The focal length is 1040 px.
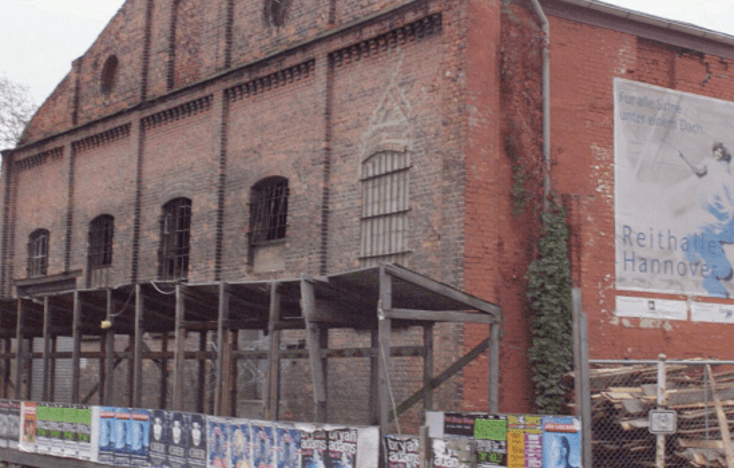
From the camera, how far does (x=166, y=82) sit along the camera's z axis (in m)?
23.2

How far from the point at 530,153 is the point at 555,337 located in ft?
9.18

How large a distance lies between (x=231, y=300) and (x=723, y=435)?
6.92 meters

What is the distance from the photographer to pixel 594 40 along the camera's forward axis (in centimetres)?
1667

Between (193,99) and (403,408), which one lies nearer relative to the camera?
(403,408)

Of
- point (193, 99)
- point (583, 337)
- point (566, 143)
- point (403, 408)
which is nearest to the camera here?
point (583, 337)

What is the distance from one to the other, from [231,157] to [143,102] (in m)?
3.97

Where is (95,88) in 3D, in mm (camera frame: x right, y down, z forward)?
(-6782, -3631, 26287)

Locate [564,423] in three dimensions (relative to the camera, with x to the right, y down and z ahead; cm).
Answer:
(204, 195, 1077)

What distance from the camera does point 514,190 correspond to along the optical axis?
1546cm

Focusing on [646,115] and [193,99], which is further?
[193,99]

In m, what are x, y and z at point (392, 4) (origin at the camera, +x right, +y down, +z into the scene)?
(0.42, -3.75, 16.98)

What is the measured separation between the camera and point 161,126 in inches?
906

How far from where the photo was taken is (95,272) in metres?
25.0

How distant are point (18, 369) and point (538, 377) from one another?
427 inches

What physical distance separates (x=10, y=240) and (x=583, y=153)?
1827cm

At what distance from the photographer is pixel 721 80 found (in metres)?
18.2

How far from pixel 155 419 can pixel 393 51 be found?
674cm

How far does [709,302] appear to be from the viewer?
17.4 meters

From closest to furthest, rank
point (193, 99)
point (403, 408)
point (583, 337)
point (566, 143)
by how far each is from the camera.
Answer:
point (583, 337), point (403, 408), point (566, 143), point (193, 99)

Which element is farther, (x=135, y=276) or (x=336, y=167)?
(x=135, y=276)

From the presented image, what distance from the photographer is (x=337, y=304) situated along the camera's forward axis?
45.1ft

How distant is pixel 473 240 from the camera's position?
49.0 feet
